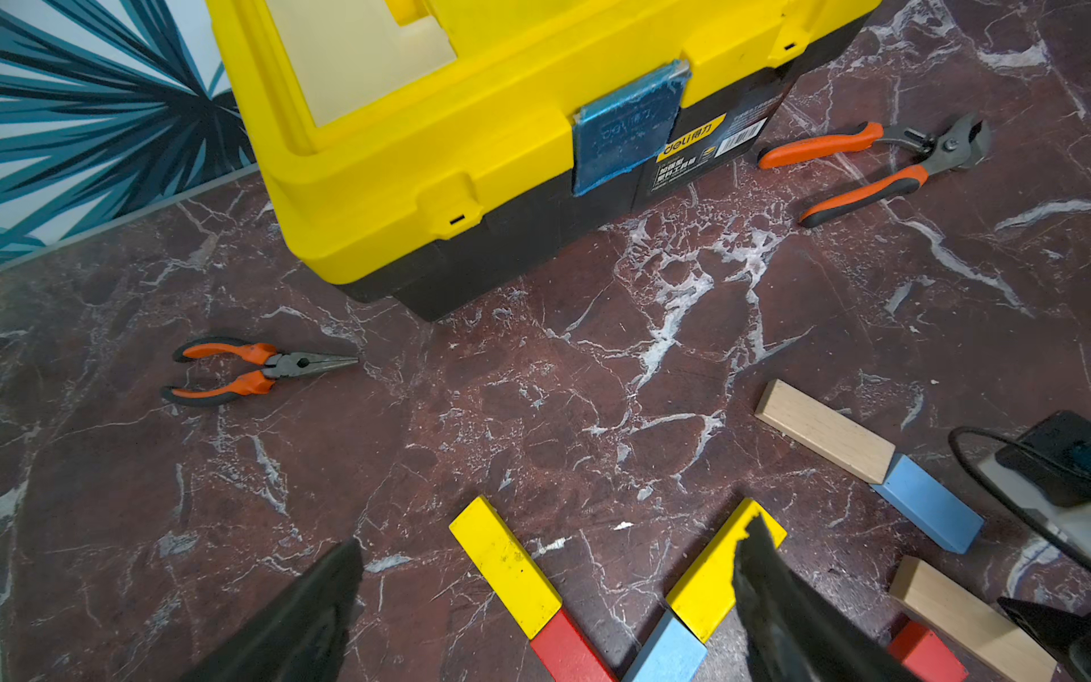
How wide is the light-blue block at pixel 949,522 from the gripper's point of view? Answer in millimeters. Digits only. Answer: 32
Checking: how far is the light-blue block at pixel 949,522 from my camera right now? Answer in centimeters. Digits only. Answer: 26.2
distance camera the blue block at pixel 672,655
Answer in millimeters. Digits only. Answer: 251
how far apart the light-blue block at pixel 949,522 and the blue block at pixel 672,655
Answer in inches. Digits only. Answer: 8.2
